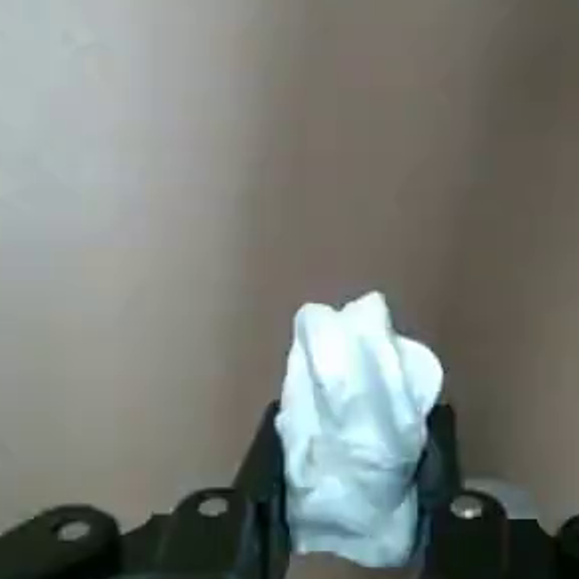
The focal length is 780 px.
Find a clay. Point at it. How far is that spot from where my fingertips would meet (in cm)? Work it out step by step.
Where the fingertips would meet: at (363, 446), depth ~ 15.6 cm
Clay: at (358, 434), depth ~ 13.9 cm
Ahead = object depth - fingertip depth = 13.9 - 15.6 = -1.7 cm
Right of the fingertips ~ 0.0 cm
Down from the fingertips ~ -0.8 cm
Straight-line distance = sqrt(ahead**2 + right**2 + down**2) = sqrt((-1.7)**2 + 0.0**2 + (-0.8)**2) = 1.9 cm
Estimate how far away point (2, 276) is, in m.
0.31
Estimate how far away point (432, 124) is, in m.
0.30
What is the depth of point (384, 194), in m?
0.31
